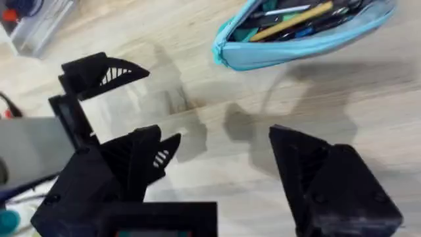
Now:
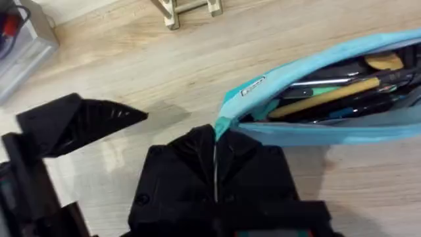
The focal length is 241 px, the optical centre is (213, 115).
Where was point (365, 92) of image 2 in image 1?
[323, 15]
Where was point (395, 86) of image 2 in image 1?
[346, 9]
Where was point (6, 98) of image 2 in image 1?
[42, 50]
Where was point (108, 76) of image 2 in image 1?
[123, 24]
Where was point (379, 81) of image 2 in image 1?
[332, 4]
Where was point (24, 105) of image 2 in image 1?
[57, 56]
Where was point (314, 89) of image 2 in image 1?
[283, 16]
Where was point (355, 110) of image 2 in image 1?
[315, 30]
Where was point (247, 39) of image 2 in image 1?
out of view
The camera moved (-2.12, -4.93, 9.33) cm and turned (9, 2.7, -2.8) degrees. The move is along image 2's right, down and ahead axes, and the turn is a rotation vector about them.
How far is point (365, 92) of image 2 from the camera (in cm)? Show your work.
Match in image 1: (323, 15)
Lens distortion: small
Without the rotation = (323, 15) rotated by (-9, -2.7, 2.8) degrees = (308, 63)
Shift in x = 308 − 365 = -57 px
Pixels from centre = 308 − 213 = 95 px
Depth = (focal length × move right − pixels from centre × move ahead) / shift = (241 × (-2.12) − 95 × 9.33) / (-57) = (-510.92 − 886.35) / (-57) = -1397.27 / (-57) = 24.5 cm
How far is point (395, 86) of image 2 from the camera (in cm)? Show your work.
Match in image 1: (346, 9)
Lens distortion: small
Without the rotation = (346, 9) rotated by (-9, -2.7, 2.8) degrees = (329, 59)
Shift in x = 329 − 395 = -66 px
Pixels from centre = 329 − 213 = 116 px
Depth = (focal length × move right − pixels from centre × move ahead) / shift = (241 × (-2.12) − 116 × 9.33) / (-66) = (-510.92 − 1082.28) / (-66) = -1593.2 / (-66) = 24.1 cm
